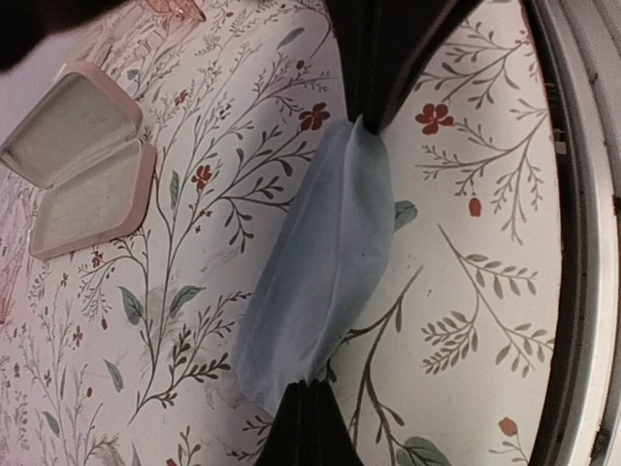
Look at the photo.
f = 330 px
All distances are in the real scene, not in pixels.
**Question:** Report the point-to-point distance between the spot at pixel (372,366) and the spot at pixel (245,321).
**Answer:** approximately 6 cm

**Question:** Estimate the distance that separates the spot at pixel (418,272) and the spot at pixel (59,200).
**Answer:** approximately 31 cm

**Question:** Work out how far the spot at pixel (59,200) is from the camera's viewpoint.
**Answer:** approximately 25 cm

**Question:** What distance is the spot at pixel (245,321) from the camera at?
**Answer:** approximately 14 cm

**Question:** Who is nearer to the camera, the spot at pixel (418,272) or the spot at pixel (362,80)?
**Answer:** the spot at pixel (362,80)

